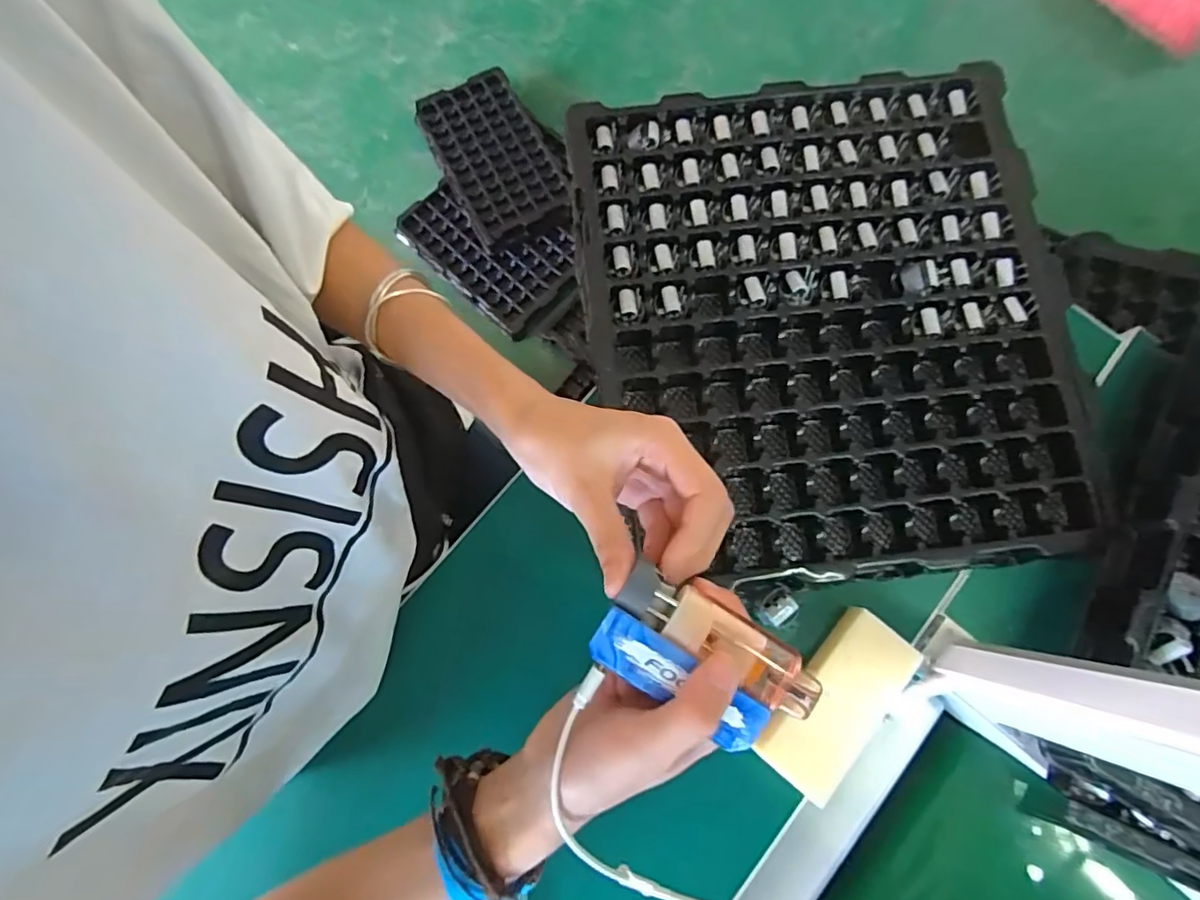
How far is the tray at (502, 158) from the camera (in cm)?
126.6
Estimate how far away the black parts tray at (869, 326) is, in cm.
45.3
